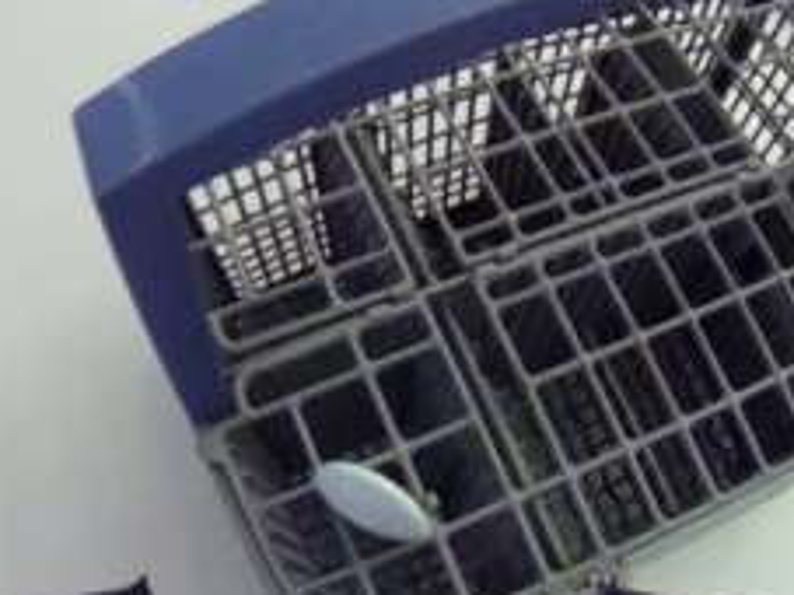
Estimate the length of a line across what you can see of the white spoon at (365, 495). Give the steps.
Real size ≈ 2.6 cm
Endpoints: (314, 470), (436, 531)
Size in pixels = sqrt((436 - 314)^2 + (531 - 470)^2) = 136 px
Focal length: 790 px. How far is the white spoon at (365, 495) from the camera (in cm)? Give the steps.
Distance = focal length * real size / size in pixels = 790 * 2.6 / 136 = 15.1 cm
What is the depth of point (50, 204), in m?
0.327
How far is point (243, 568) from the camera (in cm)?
27.9
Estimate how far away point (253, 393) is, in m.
0.170
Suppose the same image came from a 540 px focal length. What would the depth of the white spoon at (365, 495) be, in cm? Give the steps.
Distance = focal length * real size / size in pixels = 540 * 2.6 / 136 = 10.3 cm
